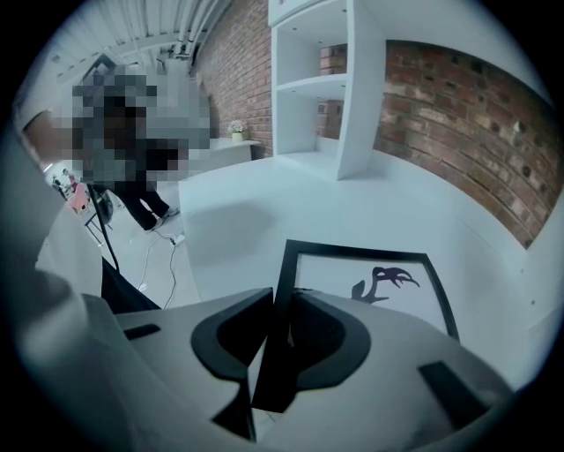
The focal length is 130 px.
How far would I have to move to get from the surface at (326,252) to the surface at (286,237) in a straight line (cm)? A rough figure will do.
about 6 centimetres

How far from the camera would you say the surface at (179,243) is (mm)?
about 1129 millimetres

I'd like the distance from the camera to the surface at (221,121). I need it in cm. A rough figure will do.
about 148 centimetres

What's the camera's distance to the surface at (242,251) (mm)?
about 164 millimetres

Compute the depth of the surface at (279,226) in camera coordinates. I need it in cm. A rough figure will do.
about 20 centimetres

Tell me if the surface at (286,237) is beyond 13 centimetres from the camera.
yes

